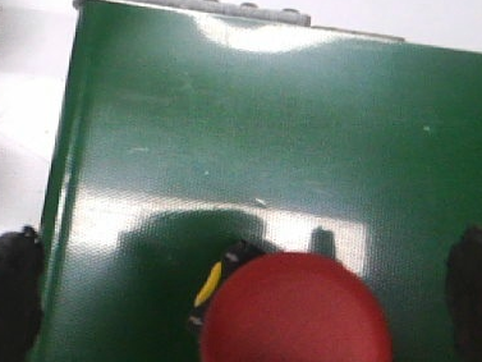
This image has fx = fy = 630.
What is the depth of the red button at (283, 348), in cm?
13.2
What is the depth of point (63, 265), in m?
0.20
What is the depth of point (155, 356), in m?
0.19
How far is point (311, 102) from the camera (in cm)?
20.7
